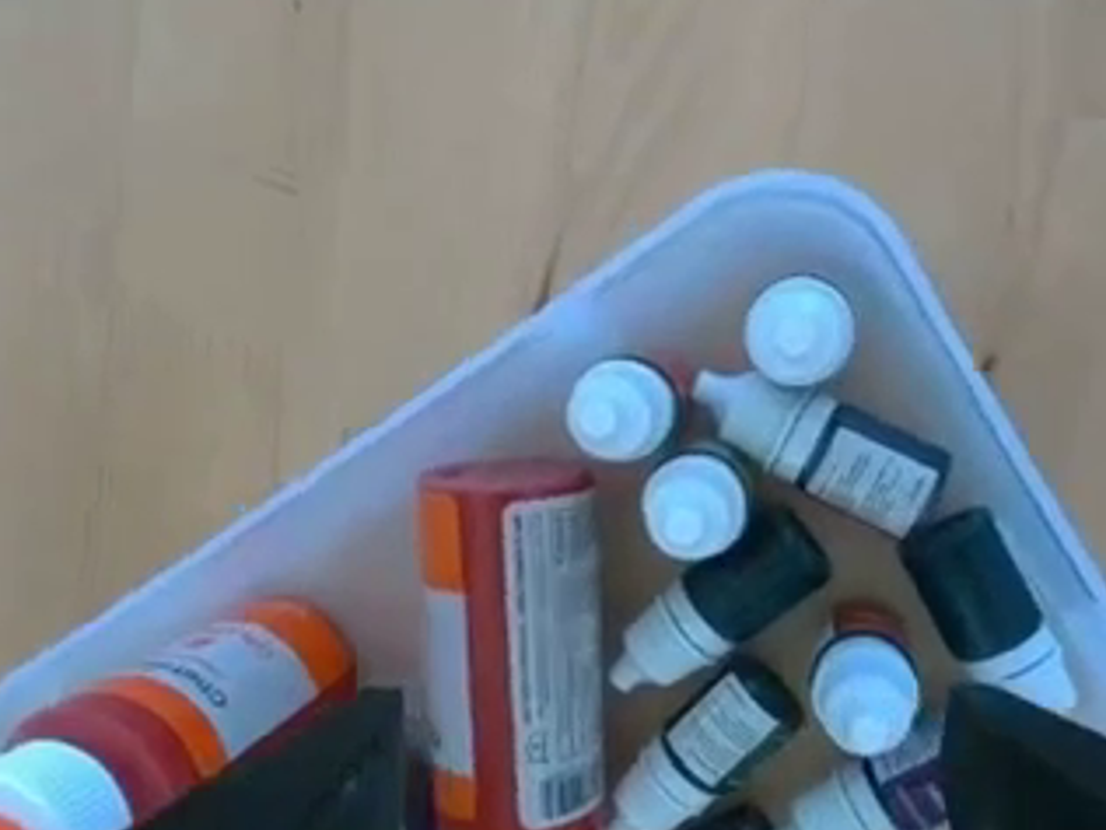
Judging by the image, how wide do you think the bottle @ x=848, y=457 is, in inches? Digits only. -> 0.6
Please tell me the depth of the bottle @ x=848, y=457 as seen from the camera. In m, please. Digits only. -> 0.204
